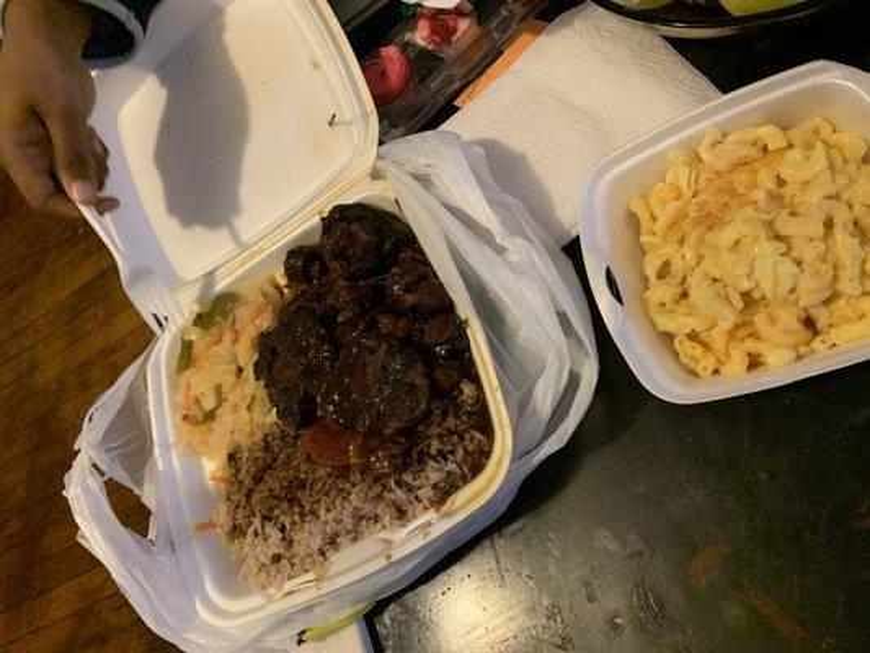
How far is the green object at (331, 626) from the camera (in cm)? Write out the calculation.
Opposite edges: (297, 639), (372, 607)
Physical size ~ 5.3 cm
Size in pixels = sqrt((372 - 297)**2 + (639 - 607)**2) = 82 px
Focal length ~ 710 px
Distance = focal length * physical size / size in pixels = 710 * 5.3 / 82 = 45.9 cm
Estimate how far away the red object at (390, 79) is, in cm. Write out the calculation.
Opposite edges: (379, 48), (397, 98)
Physical size ~ 4.2 cm
Size in pixels = sqrt((397 - 379)**2 + (98 - 48)**2) = 53 px
Distance = focal length * physical size / size in pixels = 710 * 4.2 / 53 = 56.3 cm
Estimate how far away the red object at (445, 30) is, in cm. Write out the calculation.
Opposite edges: (414, 23), (471, 23)
Physical size ~ 4.3 cm
Size in pixels = 471 - 414 = 57 px
Distance = focal length * physical size / size in pixels = 710 * 4.3 / 57 = 53.6 cm
